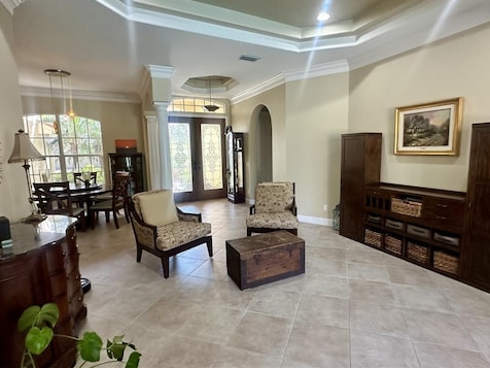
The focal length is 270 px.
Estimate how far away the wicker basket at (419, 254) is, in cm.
350.2
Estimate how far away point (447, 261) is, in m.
3.193
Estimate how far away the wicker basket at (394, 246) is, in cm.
380.1
